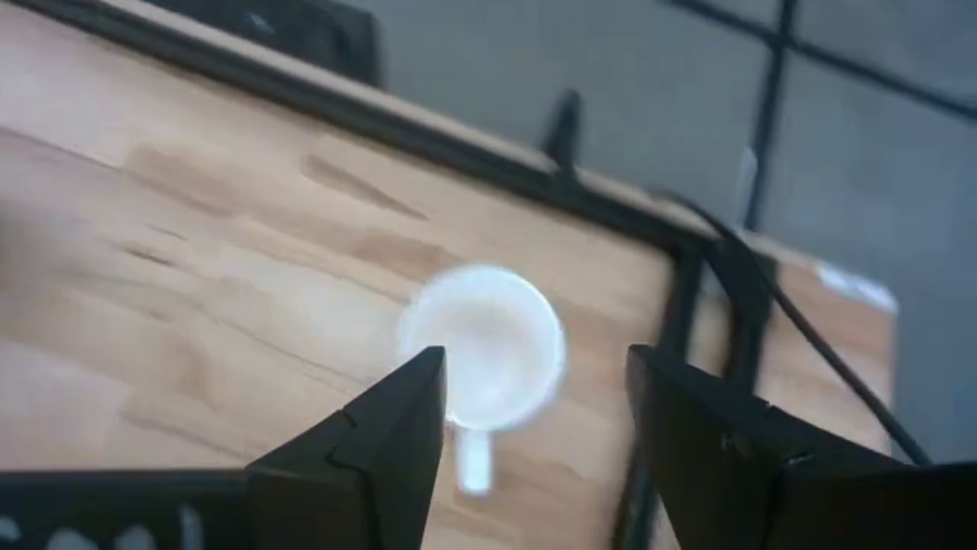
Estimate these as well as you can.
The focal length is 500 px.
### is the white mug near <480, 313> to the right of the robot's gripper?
No.

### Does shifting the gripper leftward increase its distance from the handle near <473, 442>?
No.

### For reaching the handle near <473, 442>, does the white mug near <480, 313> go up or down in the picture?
down

